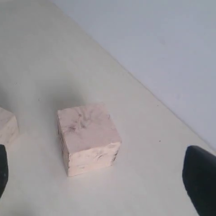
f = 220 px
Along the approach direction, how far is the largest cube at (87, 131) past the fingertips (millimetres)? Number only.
182
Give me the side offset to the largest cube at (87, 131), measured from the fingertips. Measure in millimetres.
left by 9
